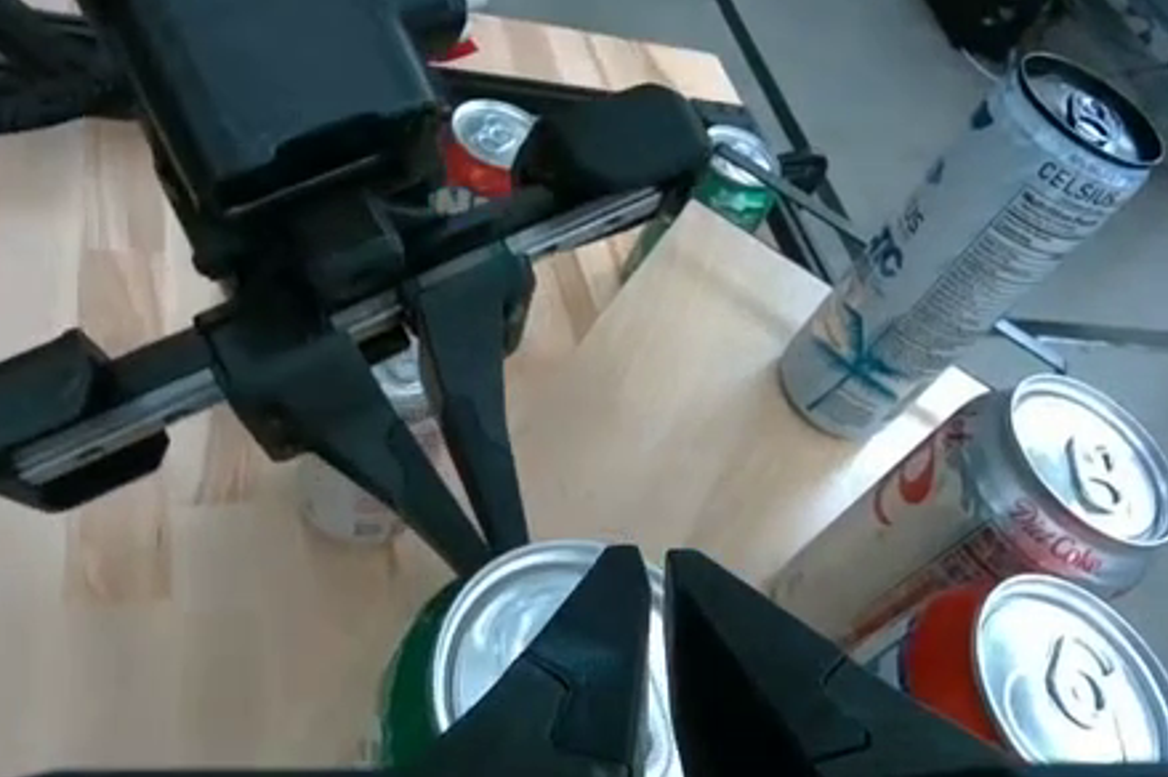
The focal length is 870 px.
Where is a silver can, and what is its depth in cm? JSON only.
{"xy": [1049, 163], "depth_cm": 26.6}
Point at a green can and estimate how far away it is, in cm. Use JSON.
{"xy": [730, 190], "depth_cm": 51.0}
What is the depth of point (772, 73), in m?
2.630
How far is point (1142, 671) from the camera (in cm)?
19.1
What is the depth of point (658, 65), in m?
0.790
